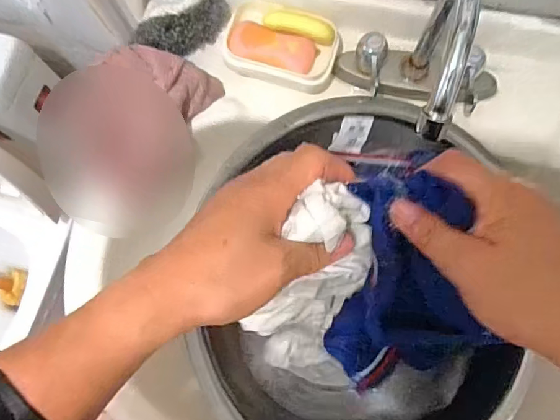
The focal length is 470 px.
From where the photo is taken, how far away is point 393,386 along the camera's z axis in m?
0.54

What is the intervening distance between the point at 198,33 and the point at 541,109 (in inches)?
15.66

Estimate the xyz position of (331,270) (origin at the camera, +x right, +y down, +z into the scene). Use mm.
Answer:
(33, 39, 300)

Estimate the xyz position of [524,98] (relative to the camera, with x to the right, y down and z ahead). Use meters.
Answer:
(0.276, -0.125, 0.528)

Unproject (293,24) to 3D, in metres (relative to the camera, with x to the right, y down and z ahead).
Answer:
(0.016, -0.199, 0.512)

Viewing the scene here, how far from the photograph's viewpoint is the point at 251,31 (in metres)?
0.51

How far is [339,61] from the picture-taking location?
535 millimetres

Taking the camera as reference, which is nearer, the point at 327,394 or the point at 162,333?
the point at 162,333

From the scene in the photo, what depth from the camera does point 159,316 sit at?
23.8 centimetres

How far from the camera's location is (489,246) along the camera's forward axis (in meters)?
0.24

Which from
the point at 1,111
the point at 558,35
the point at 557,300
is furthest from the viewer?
the point at 1,111

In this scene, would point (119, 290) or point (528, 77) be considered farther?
point (528, 77)

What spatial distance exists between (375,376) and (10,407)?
0.30 m

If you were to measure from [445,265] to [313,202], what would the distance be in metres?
0.08

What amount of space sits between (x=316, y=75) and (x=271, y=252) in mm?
316

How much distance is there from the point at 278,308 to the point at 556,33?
0.44 metres

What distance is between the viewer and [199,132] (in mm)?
545

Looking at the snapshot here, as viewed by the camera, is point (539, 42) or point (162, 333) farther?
point (539, 42)

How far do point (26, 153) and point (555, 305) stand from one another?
824mm

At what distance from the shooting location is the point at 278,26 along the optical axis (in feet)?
1.67

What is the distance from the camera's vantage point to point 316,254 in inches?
11.02

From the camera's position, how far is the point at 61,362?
226 millimetres

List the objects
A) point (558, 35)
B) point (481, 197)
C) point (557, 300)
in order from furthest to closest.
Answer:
1. point (558, 35)
2. point (481, 197)
3. point (557, 300)
